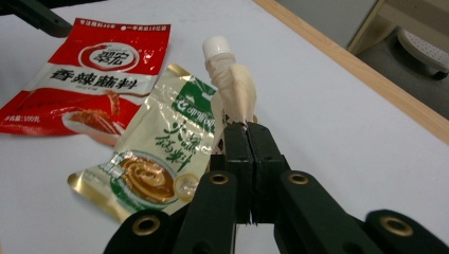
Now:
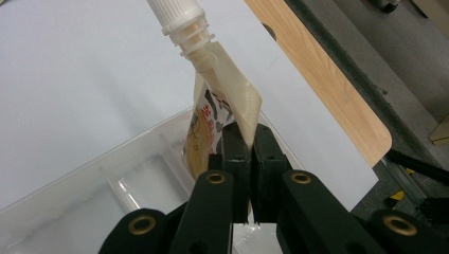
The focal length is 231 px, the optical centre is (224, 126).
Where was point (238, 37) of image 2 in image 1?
[428, 157]
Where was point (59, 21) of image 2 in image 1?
hidden
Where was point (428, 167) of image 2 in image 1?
out of view
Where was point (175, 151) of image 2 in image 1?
out of view
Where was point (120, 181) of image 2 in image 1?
out of view
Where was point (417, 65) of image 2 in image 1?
out of view
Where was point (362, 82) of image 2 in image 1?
hidden
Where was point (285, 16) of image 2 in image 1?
[441, 123]
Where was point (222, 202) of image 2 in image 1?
on the gripper
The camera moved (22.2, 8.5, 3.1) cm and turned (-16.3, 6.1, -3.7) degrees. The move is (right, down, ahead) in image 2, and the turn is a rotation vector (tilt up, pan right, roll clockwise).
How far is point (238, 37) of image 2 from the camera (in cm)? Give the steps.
In image 1: (428, 157)
Lens distortion: small
Corrected for the turn = (428, 157) rotated by (16.3, -6.1, 3.7) degrees = (387, 102)
Shift in x = 387 - 238 = 149 px
Pixels from centre = 387 - 224 = 163 px
Depth = (focal length * move right - pixels from centre * move ahead) / shift = (231 * 22.2 - 163 * 3.1) / 149 = (5128.2 - 505.3) / 149 = 4622.9 / 149 = 31.0 cm
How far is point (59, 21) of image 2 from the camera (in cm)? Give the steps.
In image 1: hidden, so can't triangulate
Estimated depth ~ 25.3 cm
